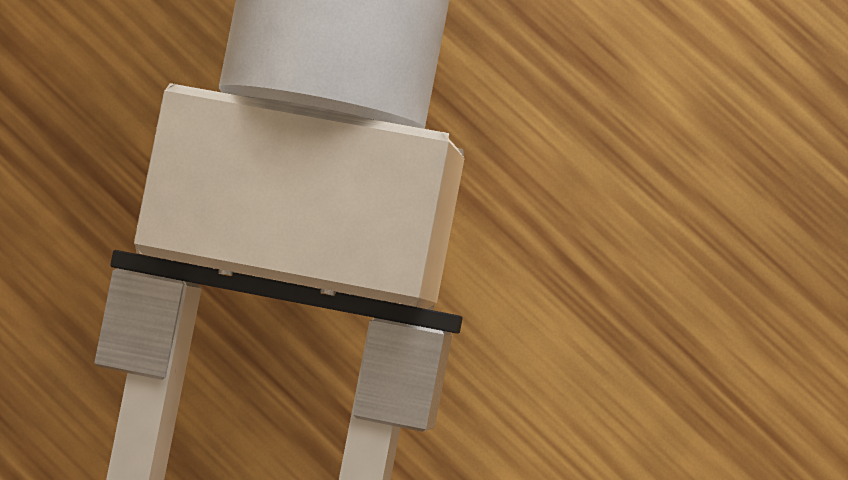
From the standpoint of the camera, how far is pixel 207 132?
2.095 ft

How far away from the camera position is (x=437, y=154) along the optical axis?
62.9 cm

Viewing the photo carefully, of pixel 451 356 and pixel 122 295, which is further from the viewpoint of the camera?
pixel 451 356

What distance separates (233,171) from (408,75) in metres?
0.064

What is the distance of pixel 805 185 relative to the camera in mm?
808

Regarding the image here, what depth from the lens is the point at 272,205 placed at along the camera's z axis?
63.5 centimetres

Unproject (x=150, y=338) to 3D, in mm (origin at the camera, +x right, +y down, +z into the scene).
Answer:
(-89, 32, 649)

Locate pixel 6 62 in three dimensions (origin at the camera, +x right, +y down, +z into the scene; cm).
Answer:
(-17.1, -7.3, 81.6)

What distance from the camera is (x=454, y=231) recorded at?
0.805m

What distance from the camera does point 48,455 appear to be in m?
0.792

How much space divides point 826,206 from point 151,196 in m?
0.301

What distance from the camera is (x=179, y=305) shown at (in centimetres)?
65.0

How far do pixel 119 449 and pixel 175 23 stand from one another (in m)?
0.231

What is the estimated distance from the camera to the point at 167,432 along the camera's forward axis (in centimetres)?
66.2

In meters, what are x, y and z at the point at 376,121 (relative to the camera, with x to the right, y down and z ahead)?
(-0.015, -0.038, 0.635)

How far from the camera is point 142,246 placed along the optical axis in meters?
0.639

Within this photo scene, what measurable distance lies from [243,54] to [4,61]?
212mm

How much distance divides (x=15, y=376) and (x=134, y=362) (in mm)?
163

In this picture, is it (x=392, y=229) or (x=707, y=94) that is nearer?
(x=392, y=229)

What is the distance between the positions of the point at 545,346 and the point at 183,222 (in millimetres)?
210

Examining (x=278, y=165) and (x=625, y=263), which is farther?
(x=625, y=263)
